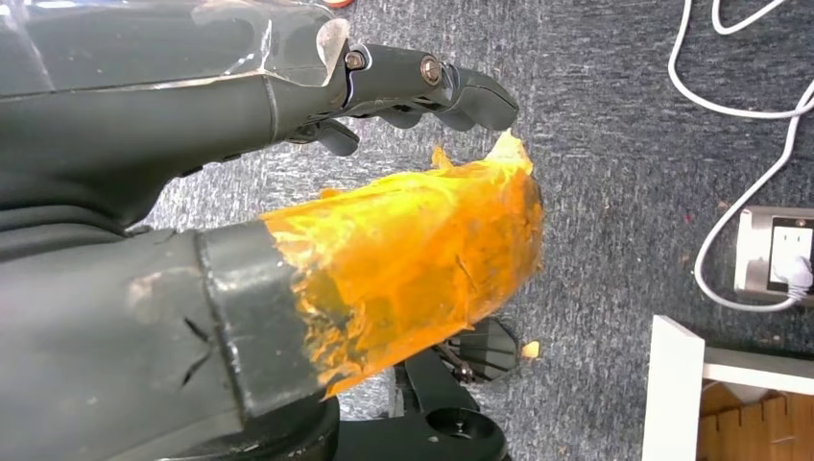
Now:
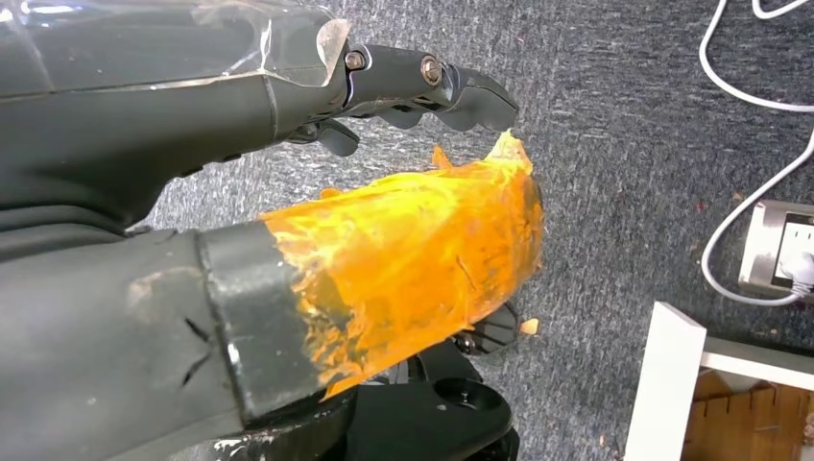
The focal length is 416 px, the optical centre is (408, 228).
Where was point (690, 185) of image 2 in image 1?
[675, 197]
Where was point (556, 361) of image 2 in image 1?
[560, 384]
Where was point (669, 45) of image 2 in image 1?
[639, 64]
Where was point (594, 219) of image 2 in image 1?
[585, 237]
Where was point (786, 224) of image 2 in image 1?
[774, 228]
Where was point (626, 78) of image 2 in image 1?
[601, 98]
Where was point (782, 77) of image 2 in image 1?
[751, 87]
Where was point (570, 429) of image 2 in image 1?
[582, 454]
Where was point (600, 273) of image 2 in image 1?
[596, 290]
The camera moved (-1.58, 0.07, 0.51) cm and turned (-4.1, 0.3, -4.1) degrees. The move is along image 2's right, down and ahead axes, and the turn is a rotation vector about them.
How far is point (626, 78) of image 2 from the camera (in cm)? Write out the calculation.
Match in image 1: (601, 98)
Lens distortion: small
Without the rotation = (601, 98) rotated by (4.1, -0.3, 4.1) degrees = (613, 79)
Disparity in x = 613 − 626 = -13 px
Pixels from centre = 613 − 408 = 205 px
Depth = (focal length × move right − pixels from centre × move ahead) ÷ disparity = (416 × (-1.58) − 205 × 0.51) ÷ (-13) = (-657.28 − 104.55) ÷ (-13) = -761.83 ÷ (-13) = 58.6 cm
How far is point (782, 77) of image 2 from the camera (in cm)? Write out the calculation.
Match in image 1: (751, 87)
Lens distortion: small
Without the rotation = (751, 87) rotated by (4.1, -0.3, 4.1) degrees = (766, 79)
Disparity in x = 766 − 782 = -16 px
Pixels from centre = 766 − 408 = 358 px
Depth = (focal length × move right − pixels from centre × move ahead) ÷ disparity = (416 × (-1.58) − 358 × 0.51) ÷ (-16) = (-657.28 − 182.58) ÷ (-16) = -839.86 ÷ (-16) = 52.5 cm
